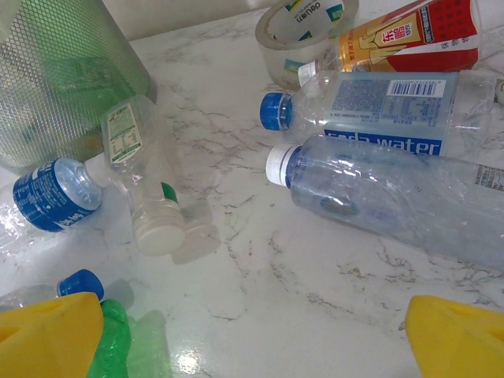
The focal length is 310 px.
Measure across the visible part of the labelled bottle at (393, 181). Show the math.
True size ≈ 5.3 cm
Opposite edges: (380, 234), (402, 150)
Size in the image = sqrt((402 - 380)^2 + (234 - 150)^2) = 87 px
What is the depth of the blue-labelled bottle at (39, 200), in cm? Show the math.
True size ≈ 6.0 cm
Opposite edges: (26, 175), (57, 232)
Size in the image = sqrt((57 - 26)^2 + (232 - 175)^2) = 65 px
Distance = focal length * true size / size in the image = 310 * 6.0 / 65 = 28.6 cm
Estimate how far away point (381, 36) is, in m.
0.229
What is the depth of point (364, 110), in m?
0.205
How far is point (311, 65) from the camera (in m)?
0.274
